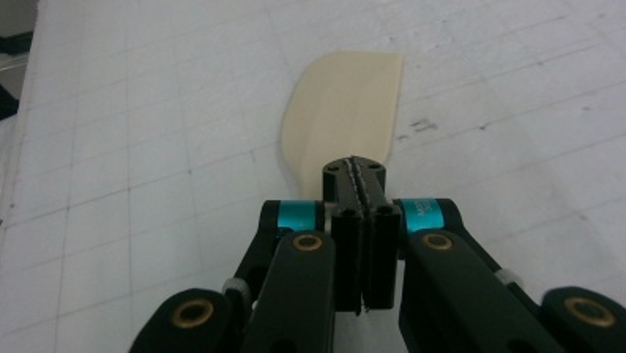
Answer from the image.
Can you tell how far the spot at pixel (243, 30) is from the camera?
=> Approx. 0.165 m.
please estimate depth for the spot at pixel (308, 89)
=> Approx. 0.142 m.
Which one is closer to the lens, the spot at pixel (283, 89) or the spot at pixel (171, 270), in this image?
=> The spot at pixel (171, 270).
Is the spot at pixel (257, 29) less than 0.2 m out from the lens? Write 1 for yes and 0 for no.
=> 1
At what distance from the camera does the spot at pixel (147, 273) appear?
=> Approx. 0.113 m.
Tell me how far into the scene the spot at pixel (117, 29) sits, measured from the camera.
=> Approx. 0.179 m.
